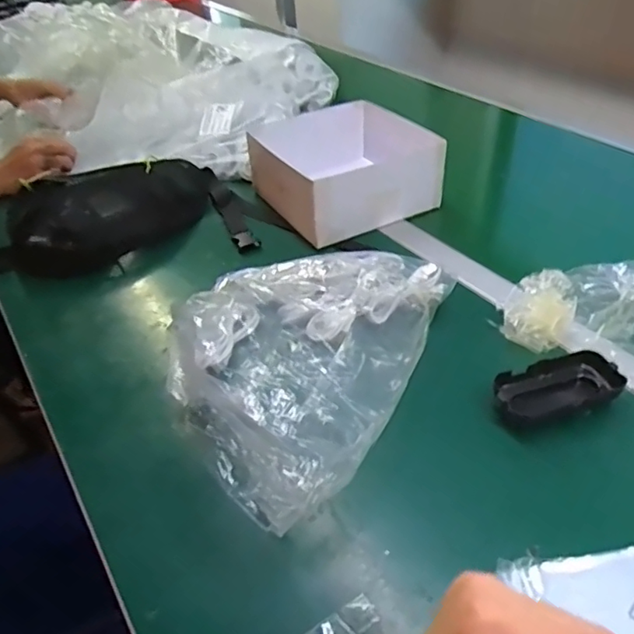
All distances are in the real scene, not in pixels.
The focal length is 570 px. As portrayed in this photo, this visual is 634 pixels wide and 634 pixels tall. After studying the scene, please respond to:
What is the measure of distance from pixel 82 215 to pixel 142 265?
0.098 m

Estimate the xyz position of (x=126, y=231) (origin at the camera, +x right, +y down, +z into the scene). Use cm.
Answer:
(-26.2, -11.8, 78.9)

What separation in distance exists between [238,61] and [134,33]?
24.0cm

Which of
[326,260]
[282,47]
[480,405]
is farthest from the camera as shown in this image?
[282,47]

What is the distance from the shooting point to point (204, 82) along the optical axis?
3.231 feet

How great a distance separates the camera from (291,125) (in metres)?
0.831

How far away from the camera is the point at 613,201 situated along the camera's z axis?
90.17 inches

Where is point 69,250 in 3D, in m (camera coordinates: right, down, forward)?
(-0.323, -0.087, 0.752)

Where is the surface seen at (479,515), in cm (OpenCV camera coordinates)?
(13.9, 17.0, 48.2)

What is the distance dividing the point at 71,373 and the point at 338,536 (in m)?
0.338

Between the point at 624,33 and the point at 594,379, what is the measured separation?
2.074 m

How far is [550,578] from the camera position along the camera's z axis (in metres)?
0.385

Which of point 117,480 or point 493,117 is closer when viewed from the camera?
point 117,480

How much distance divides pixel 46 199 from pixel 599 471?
70.9 centimetres

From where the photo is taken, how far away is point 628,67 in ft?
6.893

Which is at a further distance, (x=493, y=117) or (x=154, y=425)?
(x=493, y=117)

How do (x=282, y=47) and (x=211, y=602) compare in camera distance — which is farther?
(x=282, y=47)

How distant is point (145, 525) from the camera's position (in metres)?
0.459

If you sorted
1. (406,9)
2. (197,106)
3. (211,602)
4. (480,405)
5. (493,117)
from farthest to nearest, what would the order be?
1. (493,117)
2. (406,9)
3. (197,106)
4. (480,405)
5. (211,602)

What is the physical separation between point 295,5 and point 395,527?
4.822ft

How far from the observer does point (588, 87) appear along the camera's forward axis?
2.164 m

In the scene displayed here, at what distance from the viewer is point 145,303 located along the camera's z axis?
0.656m

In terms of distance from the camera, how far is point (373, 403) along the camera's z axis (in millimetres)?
518
